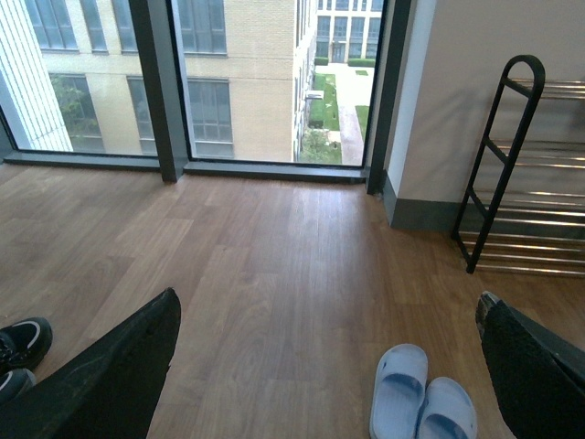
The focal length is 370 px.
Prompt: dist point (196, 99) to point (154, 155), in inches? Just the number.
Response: 12.0

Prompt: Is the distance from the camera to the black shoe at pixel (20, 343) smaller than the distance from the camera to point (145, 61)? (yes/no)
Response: yes

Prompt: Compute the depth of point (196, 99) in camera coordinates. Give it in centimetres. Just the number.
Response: 141.6

